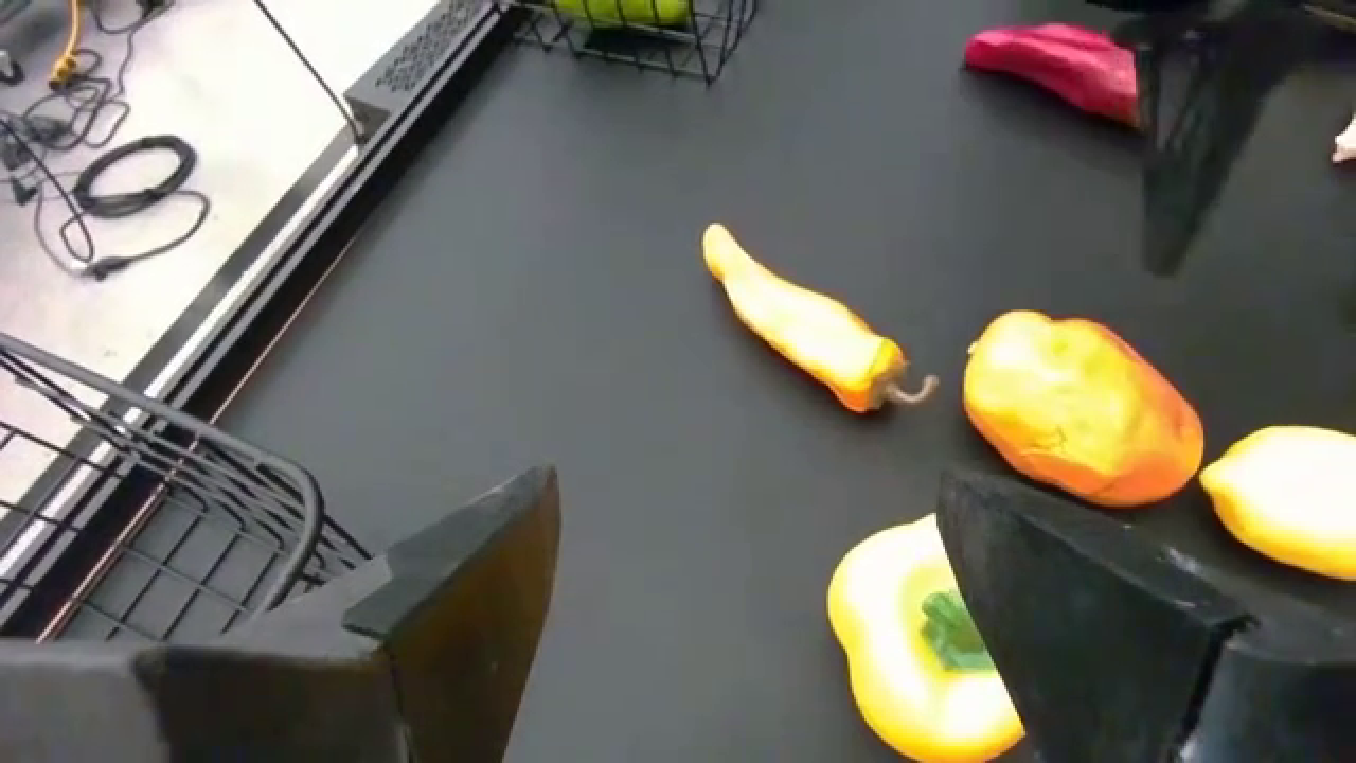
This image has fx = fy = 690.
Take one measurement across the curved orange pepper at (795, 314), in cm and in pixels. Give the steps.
True size ≈ 13.0 cm
Endpoints: (702, 239), (905, 403)
Apparent size = √((905 - 702)² + (403 - 239)²) = 261 px
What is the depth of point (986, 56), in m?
0.41
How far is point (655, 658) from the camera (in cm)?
28.0
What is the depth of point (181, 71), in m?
2.03
